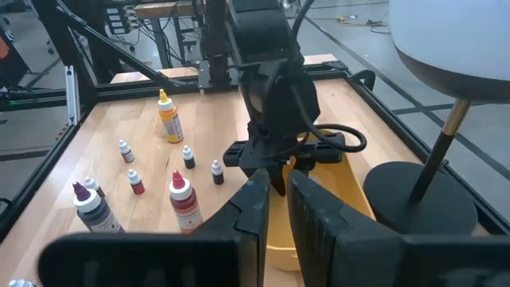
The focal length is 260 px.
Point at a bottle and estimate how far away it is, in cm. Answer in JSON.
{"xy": [169, 115], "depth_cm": 51.8}
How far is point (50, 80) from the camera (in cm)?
276.8
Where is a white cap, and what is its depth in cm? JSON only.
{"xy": [186, 151], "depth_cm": 49.1}
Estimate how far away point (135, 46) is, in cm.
319.4
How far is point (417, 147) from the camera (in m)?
0.50
